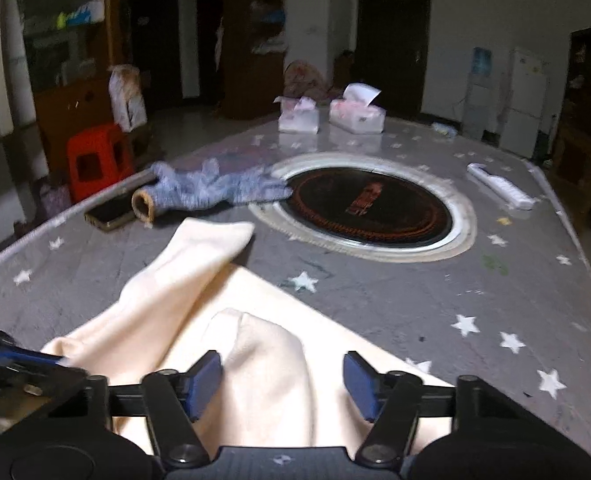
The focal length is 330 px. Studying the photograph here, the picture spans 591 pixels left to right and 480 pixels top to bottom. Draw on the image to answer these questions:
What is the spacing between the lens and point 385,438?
0.058 meters

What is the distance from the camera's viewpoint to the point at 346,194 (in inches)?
17.53

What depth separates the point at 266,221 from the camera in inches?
14.32

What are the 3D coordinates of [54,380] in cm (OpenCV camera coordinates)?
(-12.5, 6.9, 12.4)

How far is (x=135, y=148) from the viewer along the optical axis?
6.768 feet

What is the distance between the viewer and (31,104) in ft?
4.247

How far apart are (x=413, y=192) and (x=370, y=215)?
0.382ft

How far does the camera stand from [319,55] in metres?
3.696

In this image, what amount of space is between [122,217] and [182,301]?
18.6 centimetres

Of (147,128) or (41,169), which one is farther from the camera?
(147,128)

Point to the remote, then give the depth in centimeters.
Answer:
(501,186), 48.6 centimeters

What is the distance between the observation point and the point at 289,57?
382.4cm

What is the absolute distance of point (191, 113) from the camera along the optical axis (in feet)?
13.482

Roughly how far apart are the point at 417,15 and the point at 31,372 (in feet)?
16.713

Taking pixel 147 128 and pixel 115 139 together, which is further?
pixel 147 128

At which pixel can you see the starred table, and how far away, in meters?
[525,281], 0.292 meters

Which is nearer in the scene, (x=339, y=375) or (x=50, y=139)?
(x=339, y=375)

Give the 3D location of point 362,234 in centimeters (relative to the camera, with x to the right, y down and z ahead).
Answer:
(7.4, -0.7, 35.7)

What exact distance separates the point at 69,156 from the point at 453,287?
2049mm
